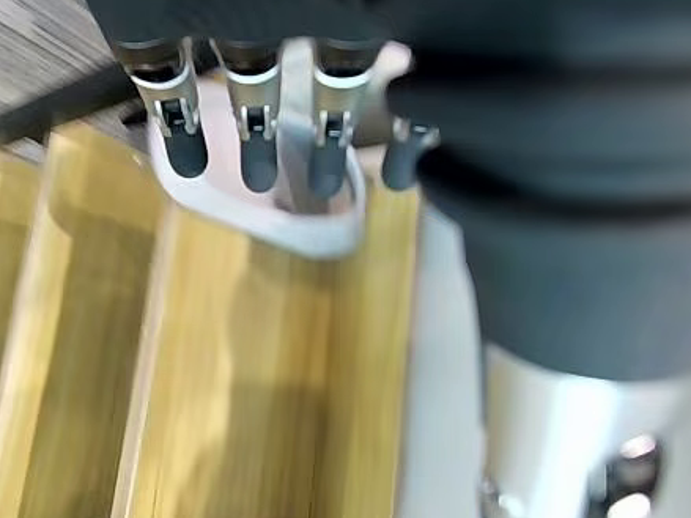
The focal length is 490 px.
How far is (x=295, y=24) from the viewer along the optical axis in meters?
0.071

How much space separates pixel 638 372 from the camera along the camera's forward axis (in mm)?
85

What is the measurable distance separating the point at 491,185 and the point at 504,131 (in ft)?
0.034

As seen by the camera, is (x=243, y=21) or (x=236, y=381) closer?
(x=243, y=21)

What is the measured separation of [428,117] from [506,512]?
10.5 cm

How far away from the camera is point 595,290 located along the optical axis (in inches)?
2.83

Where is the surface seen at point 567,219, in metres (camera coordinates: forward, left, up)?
(0.063, -0.028, 0.005)

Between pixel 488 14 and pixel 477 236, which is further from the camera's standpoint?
pixel 477 236

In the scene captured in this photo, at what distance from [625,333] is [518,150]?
4.0cm

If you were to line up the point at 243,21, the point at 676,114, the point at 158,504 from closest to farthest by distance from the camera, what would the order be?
1. the point at 676,114
2. the point at 243,21
3. the point at 158,504

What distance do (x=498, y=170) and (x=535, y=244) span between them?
0.040ft

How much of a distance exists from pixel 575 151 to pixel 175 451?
0.281 metres

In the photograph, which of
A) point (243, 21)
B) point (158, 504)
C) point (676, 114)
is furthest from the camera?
point (158, 504)

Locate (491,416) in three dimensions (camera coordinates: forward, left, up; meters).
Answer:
(0.108, -0.032, -0.035)

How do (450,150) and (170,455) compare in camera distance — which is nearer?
(450,150)

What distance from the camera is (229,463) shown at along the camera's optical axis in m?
0.310

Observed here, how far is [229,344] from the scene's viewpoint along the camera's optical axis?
299 millimetres

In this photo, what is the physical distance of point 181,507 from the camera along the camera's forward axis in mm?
283

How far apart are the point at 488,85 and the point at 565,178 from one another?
0.046 feet

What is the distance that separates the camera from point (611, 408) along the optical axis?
0.303 ft

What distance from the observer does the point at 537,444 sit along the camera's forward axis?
0.103 m

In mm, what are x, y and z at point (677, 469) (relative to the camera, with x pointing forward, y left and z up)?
(308, -205, -131)

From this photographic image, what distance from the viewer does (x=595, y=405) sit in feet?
0.302
